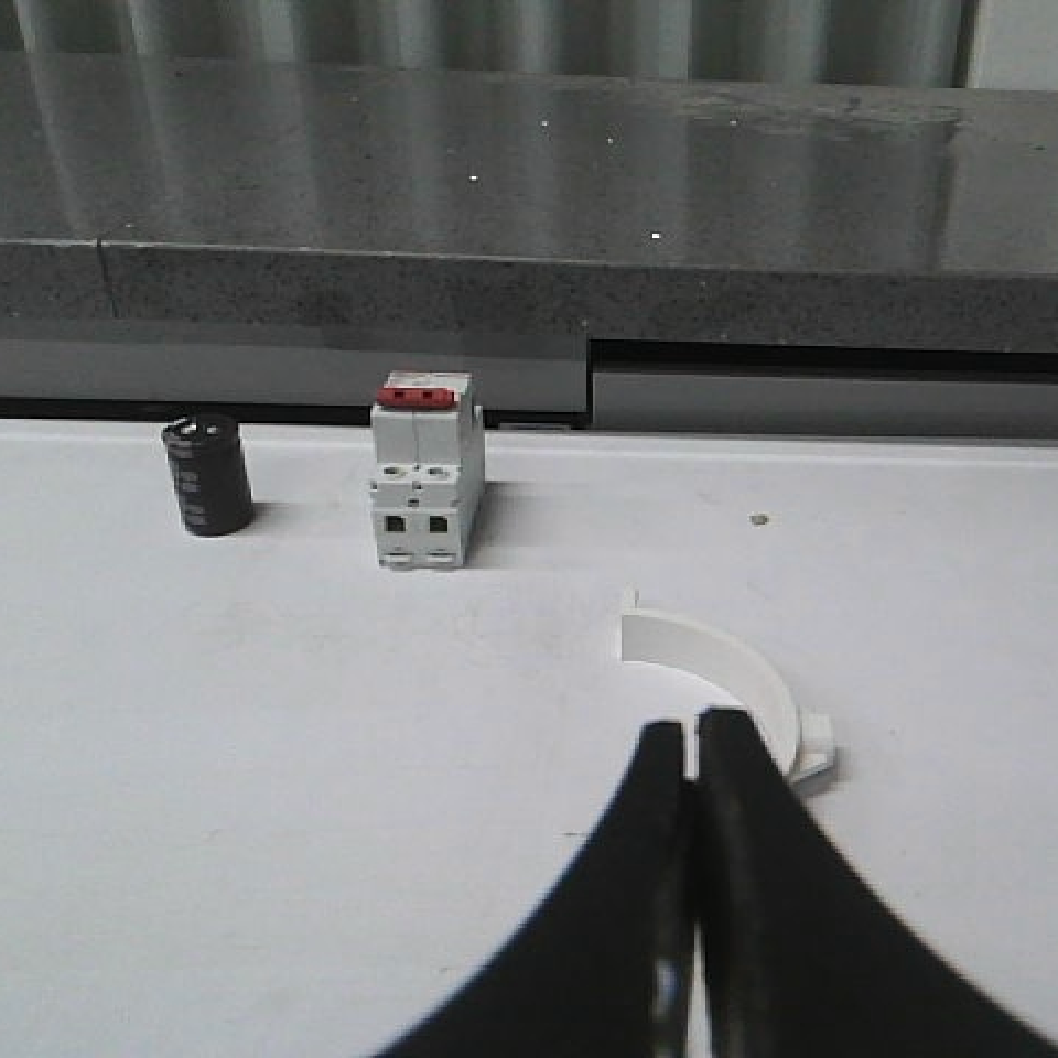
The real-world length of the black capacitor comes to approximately 5.3 centimetres.
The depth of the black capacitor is 45.4 centimetres.
